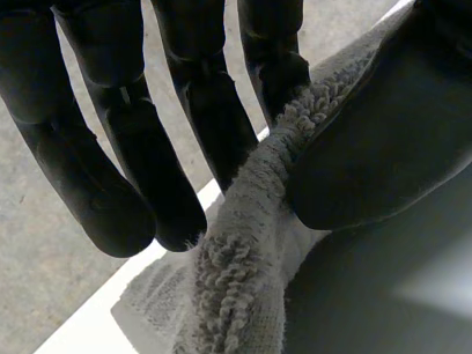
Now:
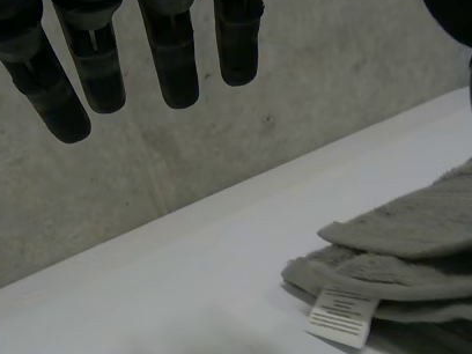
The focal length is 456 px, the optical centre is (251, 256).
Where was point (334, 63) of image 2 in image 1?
out of view
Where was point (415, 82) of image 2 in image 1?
out of view
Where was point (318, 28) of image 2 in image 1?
out of view
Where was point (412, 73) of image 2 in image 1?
out of view
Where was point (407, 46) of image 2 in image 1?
out of view
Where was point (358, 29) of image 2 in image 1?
out of view
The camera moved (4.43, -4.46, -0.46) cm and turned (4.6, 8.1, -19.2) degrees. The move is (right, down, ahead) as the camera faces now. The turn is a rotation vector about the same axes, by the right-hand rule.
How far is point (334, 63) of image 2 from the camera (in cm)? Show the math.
In image 1: out of view, so can't triangulate
Depth ≈ 76.7 cm
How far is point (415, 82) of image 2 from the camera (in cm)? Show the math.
In image 1: out of view, so can't triangulate
Depth ≈ 85.6 cm
